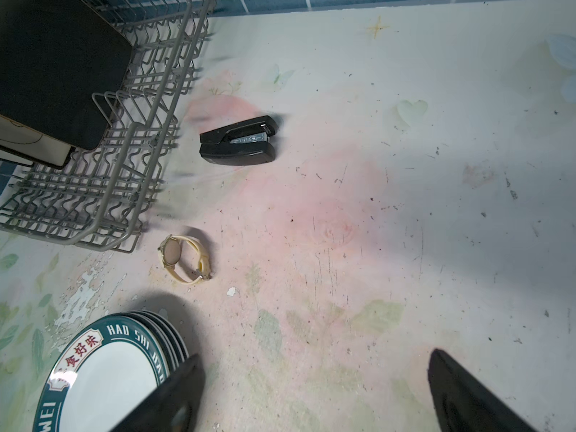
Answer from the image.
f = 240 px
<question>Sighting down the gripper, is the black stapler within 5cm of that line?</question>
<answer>No.</answer>
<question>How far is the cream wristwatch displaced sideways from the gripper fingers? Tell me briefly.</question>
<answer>Estimate: 18.0cm left.</answer>
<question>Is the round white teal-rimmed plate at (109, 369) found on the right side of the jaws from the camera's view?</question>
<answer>No.</answer>
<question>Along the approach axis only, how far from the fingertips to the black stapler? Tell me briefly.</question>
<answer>Close to 25.7cm.</answer>
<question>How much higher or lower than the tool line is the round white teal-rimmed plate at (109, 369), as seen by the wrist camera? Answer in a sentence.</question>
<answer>Moving 19.0cm down aligns it.</answer>
